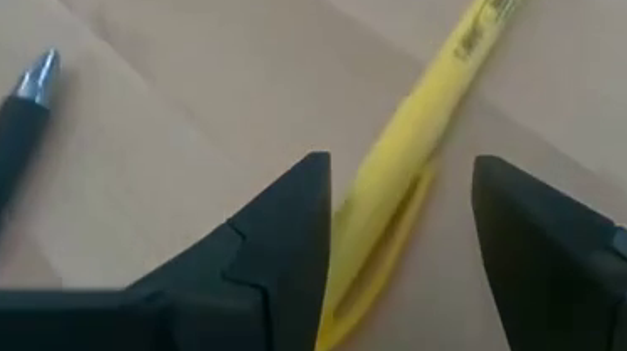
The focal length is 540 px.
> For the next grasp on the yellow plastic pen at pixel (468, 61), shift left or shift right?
right
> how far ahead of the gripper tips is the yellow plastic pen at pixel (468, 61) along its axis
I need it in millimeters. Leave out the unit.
27
